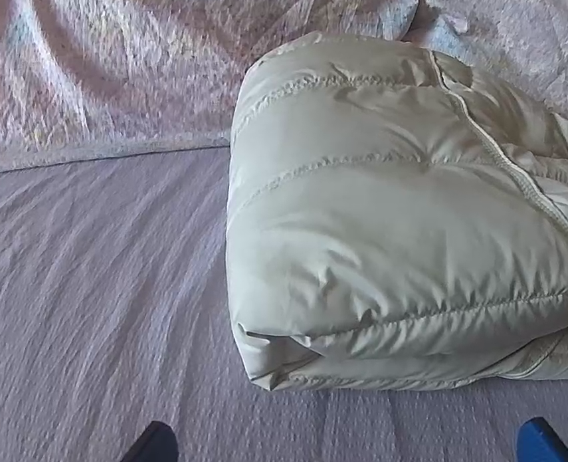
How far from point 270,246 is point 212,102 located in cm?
26.3

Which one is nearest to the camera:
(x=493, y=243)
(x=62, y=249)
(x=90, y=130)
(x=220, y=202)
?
(x=493, y=243)

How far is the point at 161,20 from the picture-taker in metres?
0.352

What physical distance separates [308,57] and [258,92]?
0.046 metres

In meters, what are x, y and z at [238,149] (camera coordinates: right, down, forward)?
(-0.032, -0.057, 0.276)

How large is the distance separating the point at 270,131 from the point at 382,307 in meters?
0.135

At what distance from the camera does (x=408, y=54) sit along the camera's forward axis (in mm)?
288

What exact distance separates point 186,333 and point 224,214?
120 millimetres

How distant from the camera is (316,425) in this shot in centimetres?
20.6

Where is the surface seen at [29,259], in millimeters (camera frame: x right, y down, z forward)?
(-212, 12, 290)

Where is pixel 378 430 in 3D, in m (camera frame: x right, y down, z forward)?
(0.051, 0.111, 0.205)

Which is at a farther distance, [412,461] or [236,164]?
[236,164]

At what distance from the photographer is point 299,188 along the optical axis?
20.8 centimetres

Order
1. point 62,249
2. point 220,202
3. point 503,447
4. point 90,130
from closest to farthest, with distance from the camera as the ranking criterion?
point 503,447 → point 62,249 → point 220,202 → point 90,130

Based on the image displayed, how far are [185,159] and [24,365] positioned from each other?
248mm

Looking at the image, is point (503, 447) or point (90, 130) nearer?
point (503, 447)

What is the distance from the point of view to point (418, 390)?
0.740 ft

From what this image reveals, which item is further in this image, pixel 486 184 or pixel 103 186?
pixel 103 186

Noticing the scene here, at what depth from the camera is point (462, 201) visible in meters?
0.186

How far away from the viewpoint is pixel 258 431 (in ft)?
0.662

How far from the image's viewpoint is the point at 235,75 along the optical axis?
0.387 meters

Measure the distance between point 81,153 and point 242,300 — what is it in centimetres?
31.1

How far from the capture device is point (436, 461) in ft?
0.621
